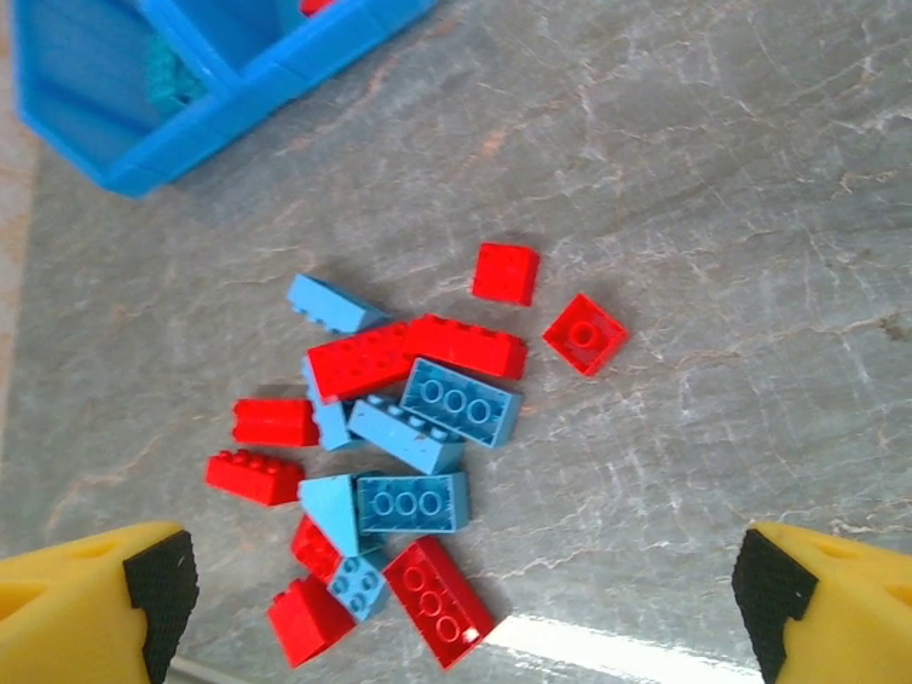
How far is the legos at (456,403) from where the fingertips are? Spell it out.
twenty-three centimetres
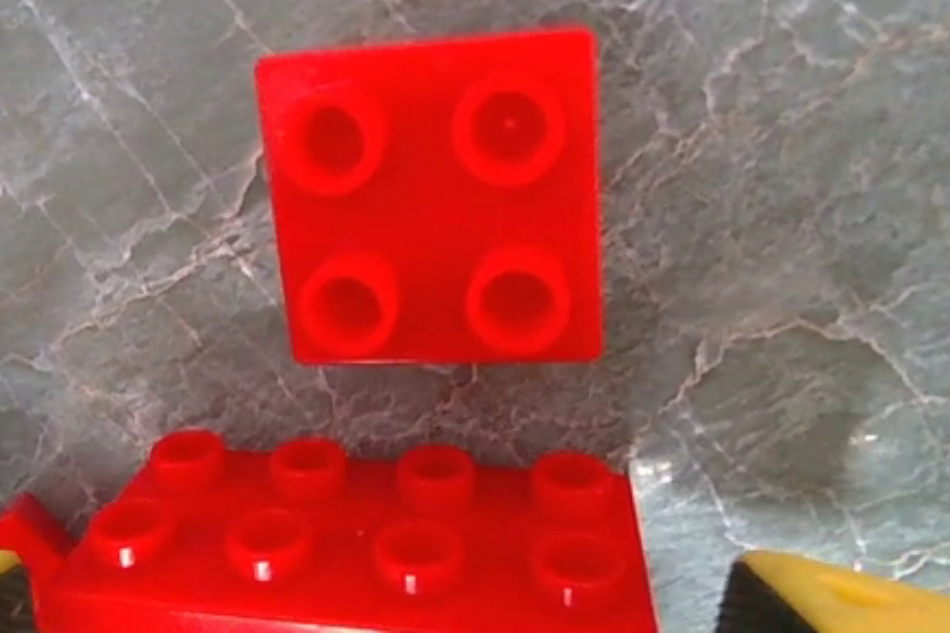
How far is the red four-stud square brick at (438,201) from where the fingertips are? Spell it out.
four centimetres
